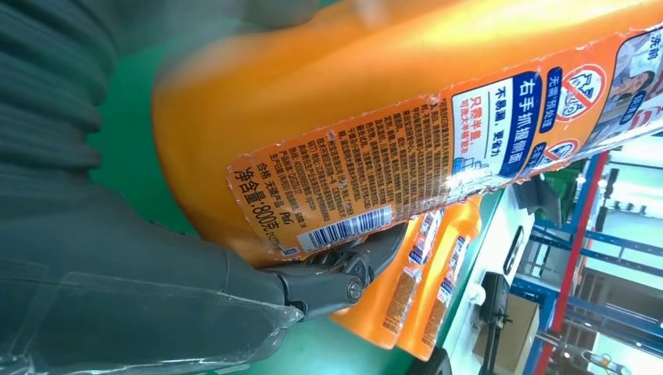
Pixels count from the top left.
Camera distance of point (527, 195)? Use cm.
91 cm
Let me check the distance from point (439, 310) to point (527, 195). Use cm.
60 cm
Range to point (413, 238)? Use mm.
381 mm
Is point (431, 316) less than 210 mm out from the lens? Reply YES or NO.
NO
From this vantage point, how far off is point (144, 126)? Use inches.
8 in
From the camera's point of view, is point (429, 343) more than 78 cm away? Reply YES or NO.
NO
